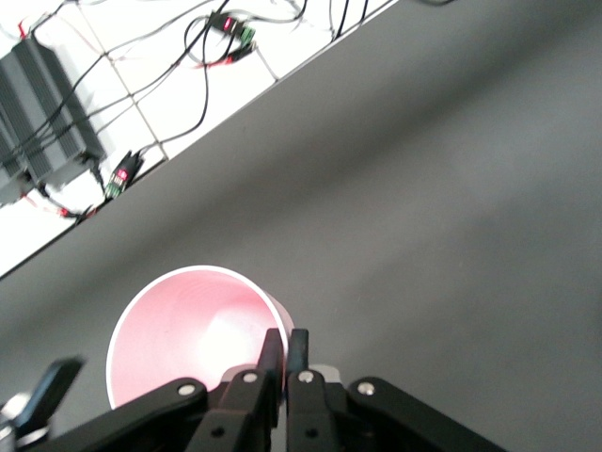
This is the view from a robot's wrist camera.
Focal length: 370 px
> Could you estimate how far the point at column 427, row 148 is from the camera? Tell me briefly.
The point at column 427, row 148 sits about 567 mm away.
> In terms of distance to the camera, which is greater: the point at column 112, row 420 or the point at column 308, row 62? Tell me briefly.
Probably the point at column 308, row 62.
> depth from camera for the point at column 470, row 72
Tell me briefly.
557 mm.
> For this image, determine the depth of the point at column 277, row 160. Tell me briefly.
Looks like 610 mm.
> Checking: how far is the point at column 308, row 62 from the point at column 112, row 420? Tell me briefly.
approx 603 mm
